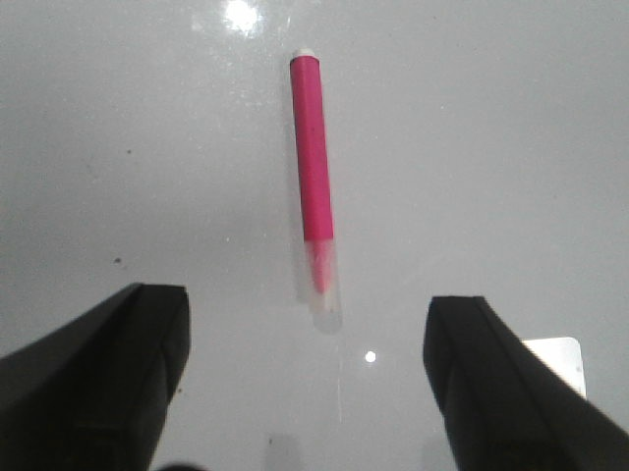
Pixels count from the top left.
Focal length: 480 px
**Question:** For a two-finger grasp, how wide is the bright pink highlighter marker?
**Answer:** 0.6 inches.

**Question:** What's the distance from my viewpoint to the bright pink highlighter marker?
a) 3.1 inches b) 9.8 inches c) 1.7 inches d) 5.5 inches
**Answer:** b

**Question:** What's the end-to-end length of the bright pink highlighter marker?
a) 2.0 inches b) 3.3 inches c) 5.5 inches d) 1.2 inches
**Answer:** c

